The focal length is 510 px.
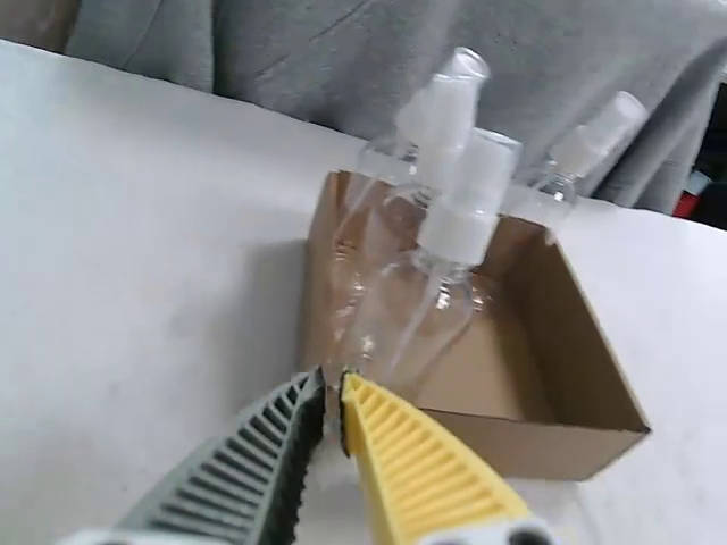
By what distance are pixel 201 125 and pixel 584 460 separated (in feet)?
1.245

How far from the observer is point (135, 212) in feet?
1.108

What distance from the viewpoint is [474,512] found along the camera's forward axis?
3.30 inches

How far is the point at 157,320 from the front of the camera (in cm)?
28.1

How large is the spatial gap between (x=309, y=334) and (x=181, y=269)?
0.312 feet

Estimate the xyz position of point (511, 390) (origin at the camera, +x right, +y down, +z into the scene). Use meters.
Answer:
(0.095, 0.076, 0.333)

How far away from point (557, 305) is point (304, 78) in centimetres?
31.6

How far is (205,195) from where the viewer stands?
370 millimetres

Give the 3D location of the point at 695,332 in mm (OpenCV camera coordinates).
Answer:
(284, 50, 442)

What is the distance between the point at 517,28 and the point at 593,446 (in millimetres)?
370

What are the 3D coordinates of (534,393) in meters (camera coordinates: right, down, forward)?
(0.111, 0.079, 0.337)

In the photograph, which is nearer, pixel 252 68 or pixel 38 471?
pixel 38 471

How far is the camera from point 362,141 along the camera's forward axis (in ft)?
1.671

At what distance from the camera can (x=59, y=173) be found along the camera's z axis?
1.140 feet

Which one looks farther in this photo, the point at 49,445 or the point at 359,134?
the point at 359,134

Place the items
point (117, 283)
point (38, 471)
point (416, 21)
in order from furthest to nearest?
1. point (416, 21)
2. point (117, 283)
3. point (38, 471)

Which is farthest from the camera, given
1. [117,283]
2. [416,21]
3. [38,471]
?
[416,21]

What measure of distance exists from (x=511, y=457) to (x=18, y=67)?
0.479 metres

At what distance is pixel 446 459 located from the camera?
0.097 metres

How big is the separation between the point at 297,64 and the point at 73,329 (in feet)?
1.075

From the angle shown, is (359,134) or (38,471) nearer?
(38,471)

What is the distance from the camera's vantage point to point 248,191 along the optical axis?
0.387 meters

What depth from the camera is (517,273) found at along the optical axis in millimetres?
392
